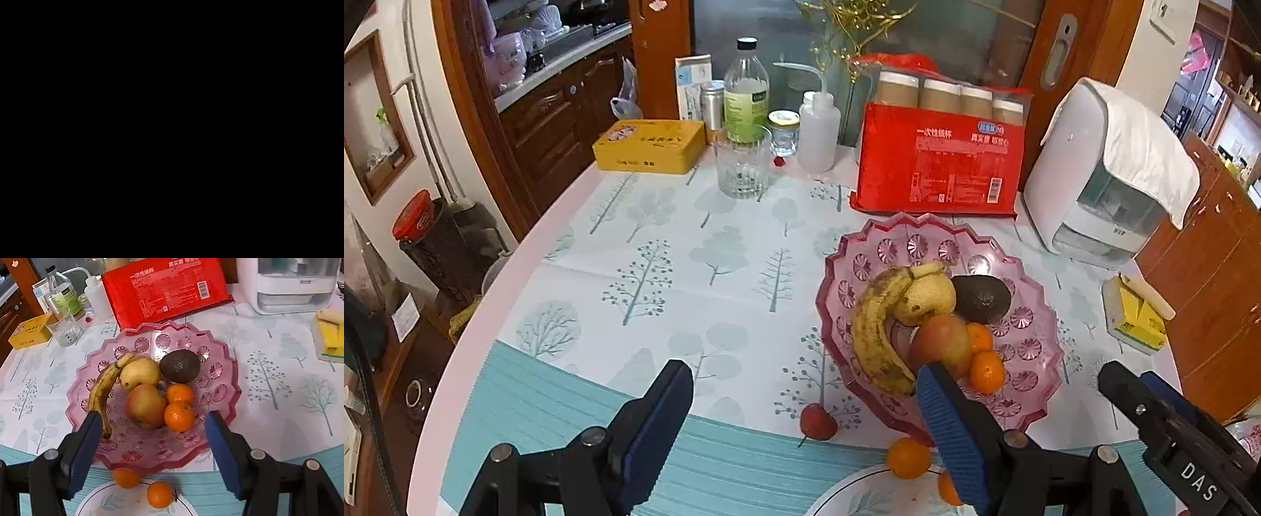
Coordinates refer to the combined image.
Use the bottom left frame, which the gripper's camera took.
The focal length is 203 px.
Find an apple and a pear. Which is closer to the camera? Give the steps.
Apple: at (145, 406), depth: about 27.8 cm
Pear: at (141, 373), depth: about 32.5 cm
Compare the depths: 27.8 < 32.5
Closer: apple
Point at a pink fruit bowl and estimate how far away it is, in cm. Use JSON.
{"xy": [223, 345], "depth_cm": 31.2}
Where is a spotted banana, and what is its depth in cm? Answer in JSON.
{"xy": [100, 391], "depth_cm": 31.4}
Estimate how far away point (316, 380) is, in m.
0.289
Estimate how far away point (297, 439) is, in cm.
24.1
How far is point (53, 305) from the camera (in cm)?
60.2
